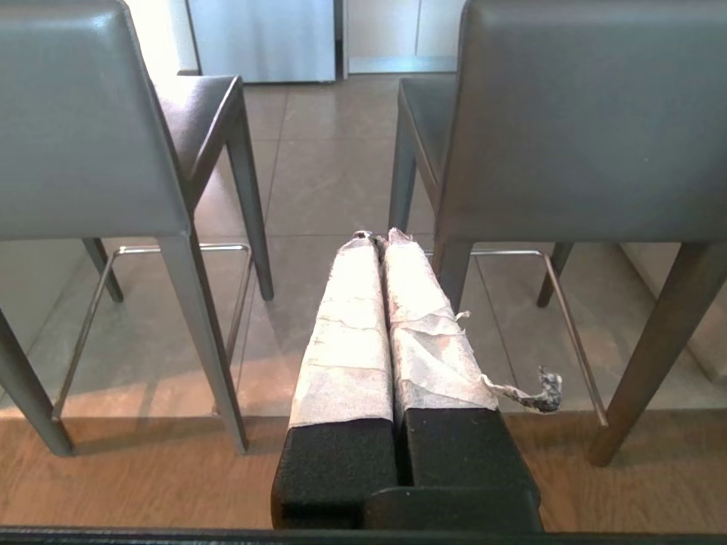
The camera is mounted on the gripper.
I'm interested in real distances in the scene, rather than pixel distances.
the spot at [232, 429] / the spot at [341, 57] distance	75.4 inches
the spot at [341, 57] distance from viewpoint	90.2 inches
the spot at [368, 154] to the spot at [566, 345] dist	39.4 inches
est. distance the spot at [25, 254] to the spot at [606, 334]	54.1 inches
depth reading for the spot at [232, 429]	34.5 inches
estimated depth of the spot at [368, 154]	71.6 inches
distance camera to the spot at [566, 345]	45.7 inches
